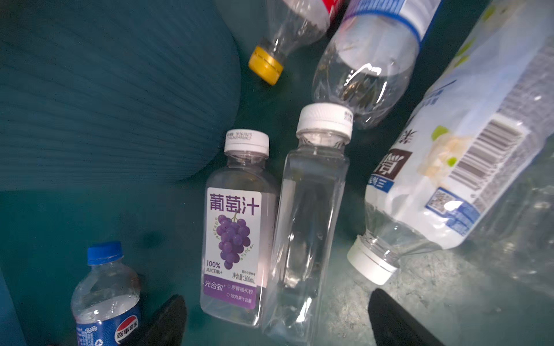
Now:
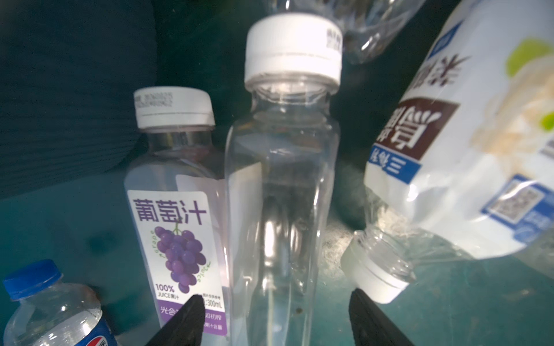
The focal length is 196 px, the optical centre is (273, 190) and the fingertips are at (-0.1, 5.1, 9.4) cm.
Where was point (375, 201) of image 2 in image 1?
[371, 215]
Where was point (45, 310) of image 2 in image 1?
[104, 282]
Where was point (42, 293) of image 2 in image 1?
[107, 266]
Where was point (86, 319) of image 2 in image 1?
[128, 300]
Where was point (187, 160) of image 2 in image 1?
[251, 172]
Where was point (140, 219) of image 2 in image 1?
[211, 208]
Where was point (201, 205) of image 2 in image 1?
[256, 201]
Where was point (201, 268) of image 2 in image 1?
[245, 249]
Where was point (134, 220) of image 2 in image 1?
[206, 209]
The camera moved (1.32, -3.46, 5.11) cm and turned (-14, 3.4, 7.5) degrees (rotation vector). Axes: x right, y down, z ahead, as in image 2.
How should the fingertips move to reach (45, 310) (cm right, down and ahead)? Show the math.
Match in image 1: (104, 282)
Lens distortion: small
Corrected for the turn = (104, 282) rotated by (14, -3.4, -7.5) degrees = (110, 252)
Parallax in x = 110 - 45 = 65 px
Pixels from centre = 110 - 273 = -163 px
Depth = (focal length × move right - pixels from centre × move ahead) / parallax = (196 × 1.32 - (-163) × 5.11) / 65 = (258.72 - (-832.93)) / 65 = 1091.65 / 65 = 16.8 cm
Right of the camera ≈ -19.7 cm
Down from the camera ≈ 9.6 cm
Offset = (right, down, depth) - fingertips = (-19.7, 9.6, 16.8) - (-0.1, 5.1, 9.4) = (-19.6, 4.5, 7.4) cm
Would the fingertips close on that exact spot? no
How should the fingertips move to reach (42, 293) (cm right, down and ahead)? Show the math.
Match in image 1: (107, 266)
Lens distortion: small
Corrected for the turn = (107, 266) rotated by (14, -3.4, -7.5) degrees = (108, 238)
Parallax in x = 108 - 42 = 66 px
Pixels from centre = 108 - 273 = -165 px
Depth = (focal length × move right - pixels from centre × move ahead) / parallax = (196 × 1.32 - (-165) × 5.11) / 66 = (258.72 - (-843.15)) / 66 = 1101.87 / 66 = 16.7 cm
Right of the camera ≈ -19.9 cm
Down from the camera ≈ 8.1 cm
Offset = (right, down, depth) - fingertips = (-19.9, 8.1, 16.7) - (-0.1, 5.1, 9.4) = (-19.8, 3.0, 7.3) cm
Would the fingertips close on that exact spot? no
